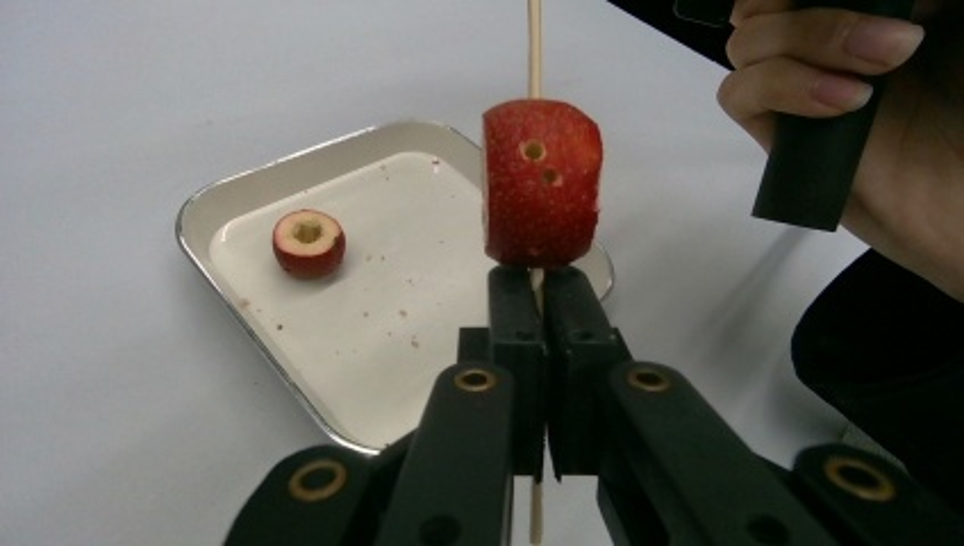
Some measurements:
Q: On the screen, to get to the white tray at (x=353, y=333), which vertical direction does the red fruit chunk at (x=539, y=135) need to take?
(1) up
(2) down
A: 2
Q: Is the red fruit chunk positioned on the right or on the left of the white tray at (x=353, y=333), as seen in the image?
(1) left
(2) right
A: 2
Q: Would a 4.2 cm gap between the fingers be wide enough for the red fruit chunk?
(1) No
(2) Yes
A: 2
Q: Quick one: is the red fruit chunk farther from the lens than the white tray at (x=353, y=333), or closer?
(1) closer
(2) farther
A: 1
